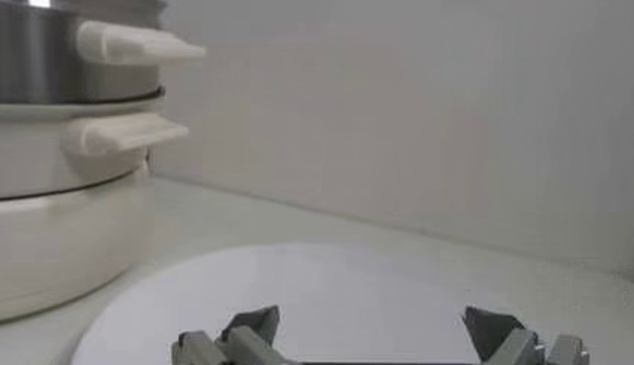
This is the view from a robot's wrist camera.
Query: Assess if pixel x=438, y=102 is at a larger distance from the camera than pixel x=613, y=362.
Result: Yep
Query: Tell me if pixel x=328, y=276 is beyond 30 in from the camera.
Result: Nope
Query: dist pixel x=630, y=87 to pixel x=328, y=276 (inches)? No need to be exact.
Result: 15 in
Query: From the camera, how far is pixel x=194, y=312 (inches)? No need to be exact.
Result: 14 in
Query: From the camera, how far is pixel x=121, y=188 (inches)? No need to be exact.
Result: 15 in
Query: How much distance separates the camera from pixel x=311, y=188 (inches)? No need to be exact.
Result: 25 in
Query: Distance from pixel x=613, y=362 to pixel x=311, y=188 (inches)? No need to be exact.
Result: 15 in
